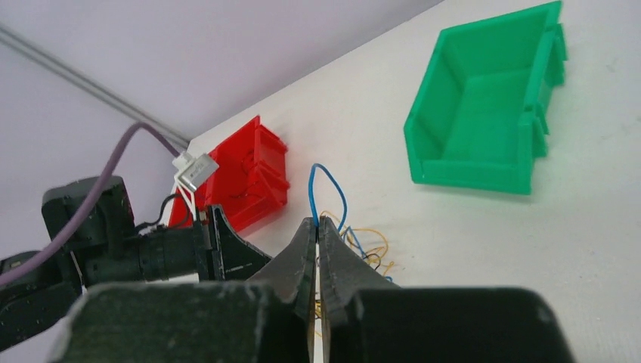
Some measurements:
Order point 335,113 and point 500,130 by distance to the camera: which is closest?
Point 500,130.
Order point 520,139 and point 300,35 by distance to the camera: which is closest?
Point 520,139.
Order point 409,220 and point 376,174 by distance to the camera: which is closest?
Point 409,220.
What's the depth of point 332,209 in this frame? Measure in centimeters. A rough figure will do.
About 47 cm.
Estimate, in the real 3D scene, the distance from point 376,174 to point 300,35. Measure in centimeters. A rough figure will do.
About 37 cm.
